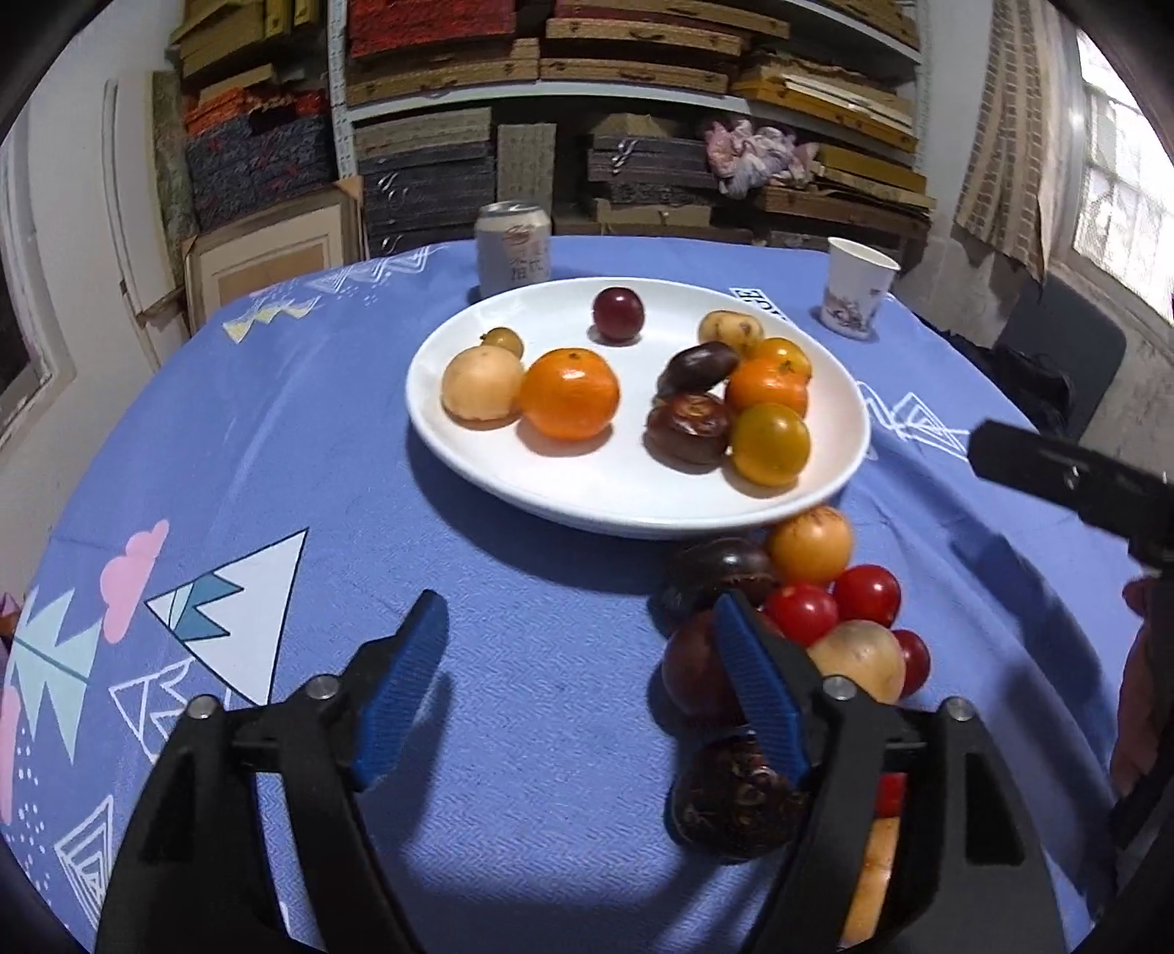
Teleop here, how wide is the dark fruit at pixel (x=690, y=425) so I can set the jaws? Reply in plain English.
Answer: I'd put it at 3.9 centimetres.
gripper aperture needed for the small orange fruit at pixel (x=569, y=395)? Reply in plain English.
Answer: About 4.7 centimetres.
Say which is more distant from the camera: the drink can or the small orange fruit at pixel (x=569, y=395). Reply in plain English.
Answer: The drink can is the more distant one.
